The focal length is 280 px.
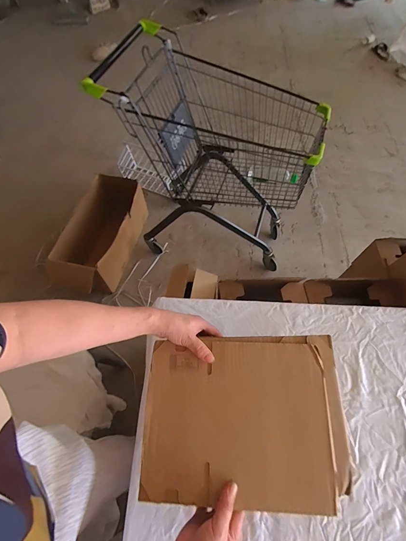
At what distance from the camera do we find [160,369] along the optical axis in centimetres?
48.5

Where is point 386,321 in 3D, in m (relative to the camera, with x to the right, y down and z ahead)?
(0.427, 0.118, 0.659)

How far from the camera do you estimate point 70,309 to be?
0.399m

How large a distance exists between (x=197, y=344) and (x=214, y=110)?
1097 mm

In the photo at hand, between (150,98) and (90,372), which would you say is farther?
(150,98)

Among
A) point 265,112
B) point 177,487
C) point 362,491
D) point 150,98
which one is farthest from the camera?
point 265,112

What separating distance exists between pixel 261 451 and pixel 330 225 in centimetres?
151.2

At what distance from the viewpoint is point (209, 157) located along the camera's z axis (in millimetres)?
1390

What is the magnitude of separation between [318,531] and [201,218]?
1460mm

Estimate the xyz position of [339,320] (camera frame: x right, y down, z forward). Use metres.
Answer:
(0.316, 0.117, 0.656)

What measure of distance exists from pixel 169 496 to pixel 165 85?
1.197 m

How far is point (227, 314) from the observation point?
2.184ft

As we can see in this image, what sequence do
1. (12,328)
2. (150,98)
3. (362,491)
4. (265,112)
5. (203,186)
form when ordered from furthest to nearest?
(203,186), (265,112), (150,98), (362,491), (12,328)

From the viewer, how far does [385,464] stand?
534mm

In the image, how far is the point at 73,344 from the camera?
0.400 meters

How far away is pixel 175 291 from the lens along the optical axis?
74.4 cm

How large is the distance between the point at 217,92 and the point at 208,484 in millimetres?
1283

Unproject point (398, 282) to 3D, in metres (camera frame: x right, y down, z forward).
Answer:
(0.503, 0.032, 0.726)

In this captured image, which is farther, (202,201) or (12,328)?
(202,201)

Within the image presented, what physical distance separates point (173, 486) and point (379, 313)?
56.6 centimetres

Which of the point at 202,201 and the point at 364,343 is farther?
the point at 202,201

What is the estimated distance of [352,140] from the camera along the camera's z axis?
2.067 meters

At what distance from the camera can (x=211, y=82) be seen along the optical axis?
1143 millimetres
